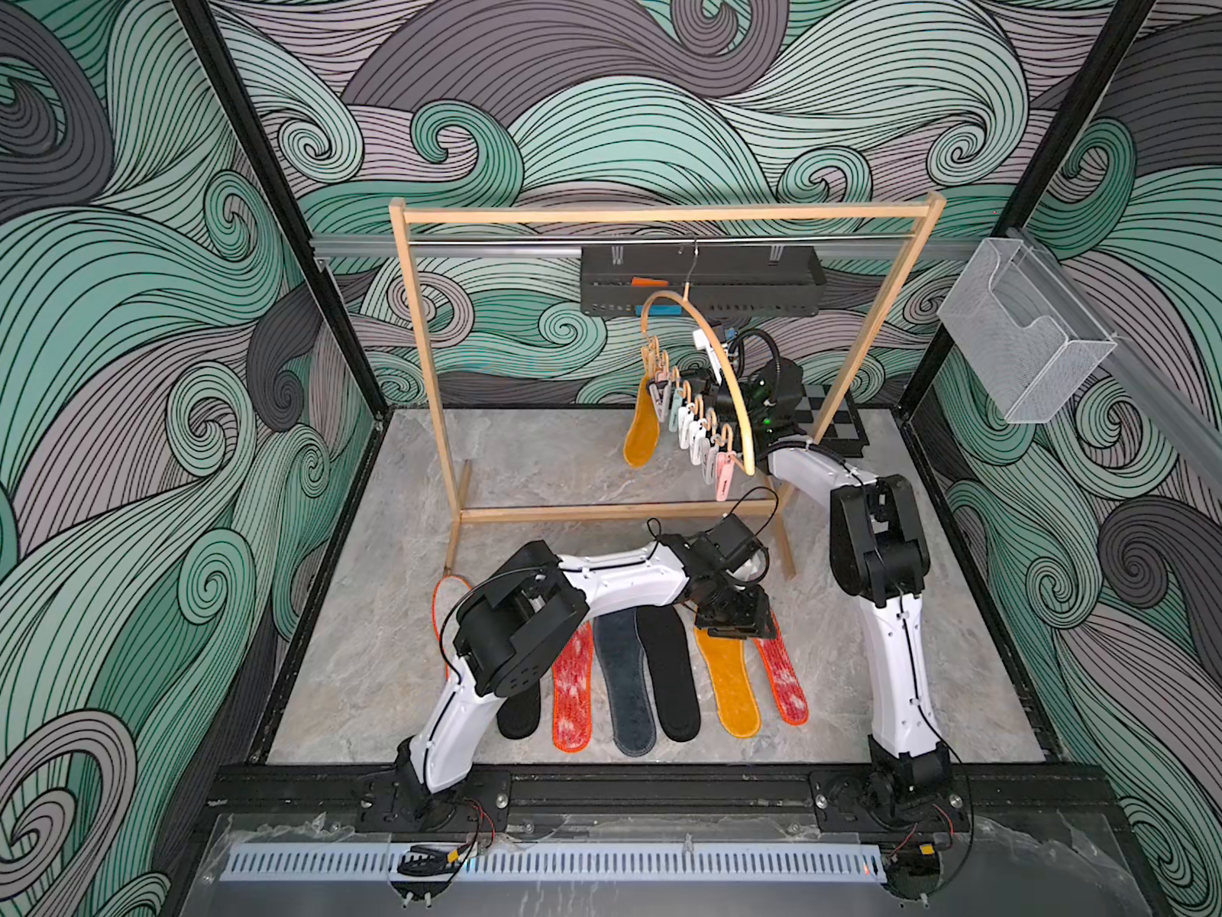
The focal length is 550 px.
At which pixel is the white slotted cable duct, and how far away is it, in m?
(840, 858), 0.713 m
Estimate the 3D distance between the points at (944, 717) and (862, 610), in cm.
33.4
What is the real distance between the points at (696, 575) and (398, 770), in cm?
42.5
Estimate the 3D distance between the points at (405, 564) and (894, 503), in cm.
80.0
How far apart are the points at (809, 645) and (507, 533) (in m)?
0.56
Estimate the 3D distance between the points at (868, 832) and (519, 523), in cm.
70.5
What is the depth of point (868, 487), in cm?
65.7
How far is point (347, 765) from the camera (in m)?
0.79
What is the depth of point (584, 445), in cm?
117.4
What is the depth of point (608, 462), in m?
1.14
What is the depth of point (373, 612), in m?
0.93
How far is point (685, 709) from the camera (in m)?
0.82
